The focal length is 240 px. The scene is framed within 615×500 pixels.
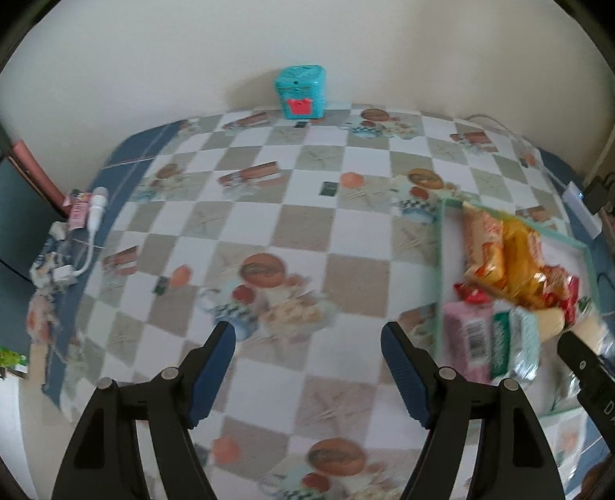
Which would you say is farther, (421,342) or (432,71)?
(432,71)

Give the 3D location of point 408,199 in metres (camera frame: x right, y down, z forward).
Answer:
(0.125, -0.064, 0.278)

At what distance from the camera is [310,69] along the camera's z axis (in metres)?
0.329

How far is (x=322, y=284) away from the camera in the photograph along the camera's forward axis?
0.780 ft

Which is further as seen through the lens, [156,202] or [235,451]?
[156,202]

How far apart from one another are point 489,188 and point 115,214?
631mm

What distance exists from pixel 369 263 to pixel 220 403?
0.673ft

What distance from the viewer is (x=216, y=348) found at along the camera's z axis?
0.087 metres

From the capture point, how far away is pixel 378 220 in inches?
10.52

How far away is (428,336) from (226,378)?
0.196 meters

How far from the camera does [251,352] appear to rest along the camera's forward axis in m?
0.211

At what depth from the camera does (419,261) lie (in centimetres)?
23.6

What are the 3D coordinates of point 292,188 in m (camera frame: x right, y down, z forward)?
(-0.019, -0.080, 0.307)

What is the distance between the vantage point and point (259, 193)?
311mm

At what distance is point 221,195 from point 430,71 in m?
0.428

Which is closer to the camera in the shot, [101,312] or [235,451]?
[235,451]

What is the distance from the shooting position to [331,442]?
161mm

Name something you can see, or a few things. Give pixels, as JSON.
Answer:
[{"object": "pink packet", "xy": [78, 214]}, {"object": "cream wall", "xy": [268, 38]}]
